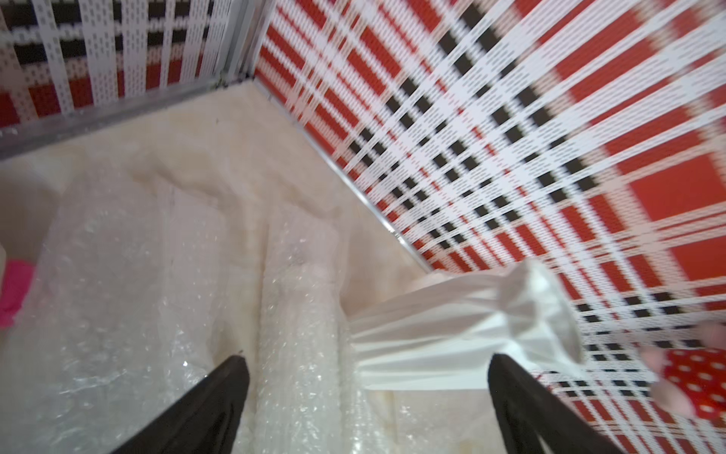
- required vertical end effector shift to the bubble-wrap roll at pixel (298, 415), wrist frame (centimeters): down 13.9
- tool tip to the bubble-wrap roll at pixel (298, 415) along axis (centimeters): 5.9
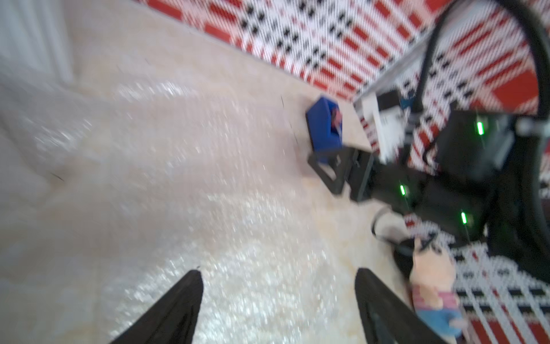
- tool tip to the translucent bubble wrap sheet at pixel (184, 195) along axis (centimeters): 15.7
